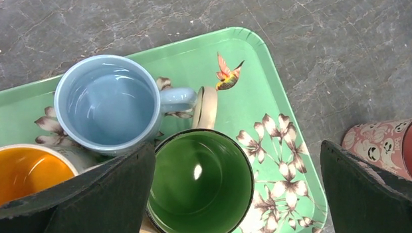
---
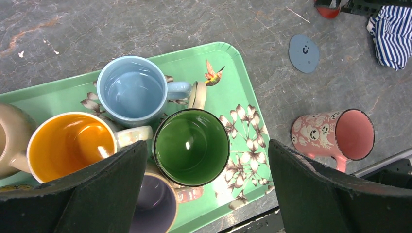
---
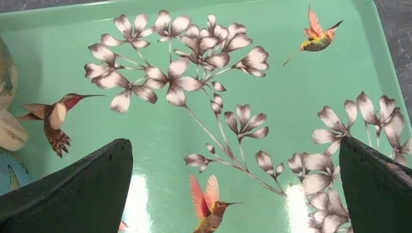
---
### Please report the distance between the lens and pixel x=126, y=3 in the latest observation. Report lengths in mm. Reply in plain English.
The distance between the camera and pixel x=126, y=3 in the latest observation comes out to 358 millimeters.

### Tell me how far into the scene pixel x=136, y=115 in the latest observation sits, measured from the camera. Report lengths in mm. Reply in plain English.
Pixel x=136, y=115 in the latest observation lies at roughly 347 millimeters from the camera.

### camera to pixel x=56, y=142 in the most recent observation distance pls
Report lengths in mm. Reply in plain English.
The estimated depth of pixel x=56, y=142 in the most recent observation from the camera is 341 millimeters.

